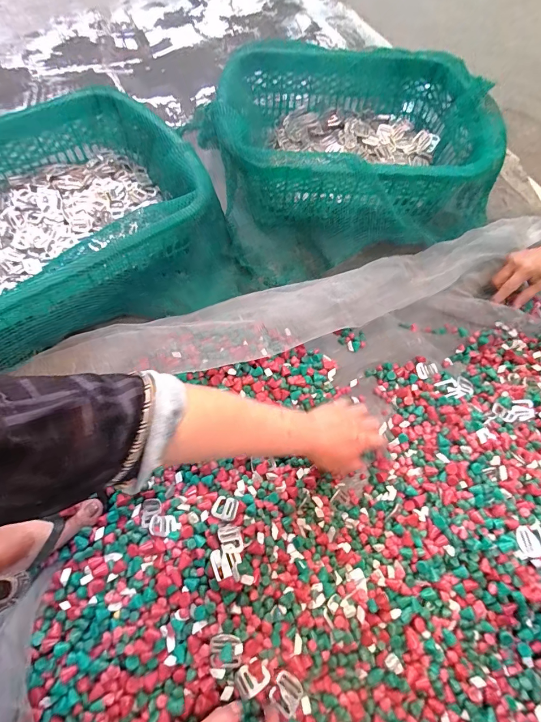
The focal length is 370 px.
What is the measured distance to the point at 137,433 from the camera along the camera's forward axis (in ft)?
0.903

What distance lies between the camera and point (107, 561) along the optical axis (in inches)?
17.23

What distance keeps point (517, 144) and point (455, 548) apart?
1319 mm

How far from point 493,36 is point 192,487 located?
1.970 meters

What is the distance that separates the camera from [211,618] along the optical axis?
403mm

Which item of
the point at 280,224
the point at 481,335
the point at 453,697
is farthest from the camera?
the point at 280,224

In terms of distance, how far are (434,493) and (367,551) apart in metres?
0.117

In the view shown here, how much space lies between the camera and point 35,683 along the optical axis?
393mm

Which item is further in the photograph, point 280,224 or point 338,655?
point 280,224

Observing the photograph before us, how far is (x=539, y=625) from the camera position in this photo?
1.431 ft

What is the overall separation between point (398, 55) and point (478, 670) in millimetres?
1009

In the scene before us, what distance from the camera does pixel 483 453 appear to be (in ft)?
1.650

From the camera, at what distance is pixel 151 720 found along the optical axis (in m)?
0.378

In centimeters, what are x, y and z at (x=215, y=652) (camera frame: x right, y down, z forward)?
(-5.9, 30.8, 38.9)

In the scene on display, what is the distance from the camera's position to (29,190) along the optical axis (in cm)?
58.3

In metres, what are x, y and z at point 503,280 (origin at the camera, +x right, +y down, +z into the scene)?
(0.396, -0.136, 0.621)

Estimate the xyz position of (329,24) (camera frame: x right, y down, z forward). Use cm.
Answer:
(18.2, -104.8, 114.2)

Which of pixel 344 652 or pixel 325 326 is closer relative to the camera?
pixel 344 652

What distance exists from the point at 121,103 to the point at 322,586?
787 millimetres

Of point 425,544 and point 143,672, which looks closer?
point 143,672

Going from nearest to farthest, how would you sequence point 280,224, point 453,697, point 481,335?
point 453,697
point 481,335
point 280,224

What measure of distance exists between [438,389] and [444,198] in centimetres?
34.6

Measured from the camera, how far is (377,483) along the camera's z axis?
0.515 meters
